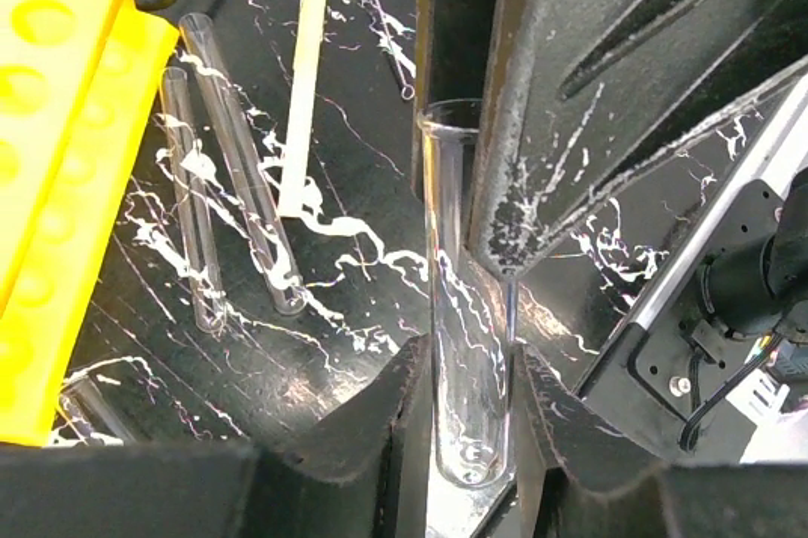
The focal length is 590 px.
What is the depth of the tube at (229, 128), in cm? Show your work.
True size ≈ 18.9 cm
Opposite edges: (190, 13), (294, 314)
Apparent size = √((294 − 190)² + (314 − 13)²) = 318 px
Distance = focal length × true size / apparent size = 590 × 18.9 / 318 = 35.1 cm
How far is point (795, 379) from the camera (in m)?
0.434
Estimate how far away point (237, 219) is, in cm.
32.9
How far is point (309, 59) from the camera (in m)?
0.358
